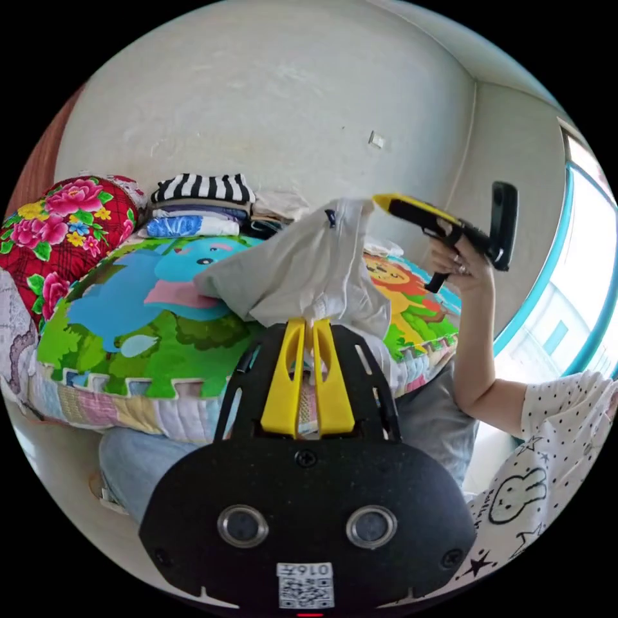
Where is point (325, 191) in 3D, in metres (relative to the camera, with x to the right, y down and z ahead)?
(0.089, -0.898, 1.152)

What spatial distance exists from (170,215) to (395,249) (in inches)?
50.76

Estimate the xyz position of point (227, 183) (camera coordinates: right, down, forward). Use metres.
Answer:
(-0.460, -0.701, 0.757)

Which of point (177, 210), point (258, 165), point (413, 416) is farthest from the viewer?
point (258, 165)

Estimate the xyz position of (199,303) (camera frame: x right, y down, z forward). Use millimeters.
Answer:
(-255, -23, 357)

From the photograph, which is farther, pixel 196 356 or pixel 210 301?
pixel 210 301

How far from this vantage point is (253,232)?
790 millimetres

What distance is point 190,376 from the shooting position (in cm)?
23.8

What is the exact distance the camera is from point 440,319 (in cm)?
56.5

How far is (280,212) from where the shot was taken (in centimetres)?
77.0

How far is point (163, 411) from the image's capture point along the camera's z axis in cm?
20.2

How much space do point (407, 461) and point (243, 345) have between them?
30.9cm

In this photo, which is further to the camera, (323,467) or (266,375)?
(266,375)

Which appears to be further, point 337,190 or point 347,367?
point 337,190

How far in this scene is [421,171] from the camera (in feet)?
4.099

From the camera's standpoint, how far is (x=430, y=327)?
507 millimetres

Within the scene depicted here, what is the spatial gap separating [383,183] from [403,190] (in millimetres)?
267

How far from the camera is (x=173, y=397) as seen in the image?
0.212 meters

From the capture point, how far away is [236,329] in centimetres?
33.2

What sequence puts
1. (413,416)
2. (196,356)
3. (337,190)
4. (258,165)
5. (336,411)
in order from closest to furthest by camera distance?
(336,411), (196,356), (413,416), (258,165), (337,190)

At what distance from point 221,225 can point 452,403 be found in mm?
1111

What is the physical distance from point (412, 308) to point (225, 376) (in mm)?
599

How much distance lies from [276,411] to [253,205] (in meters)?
0.965
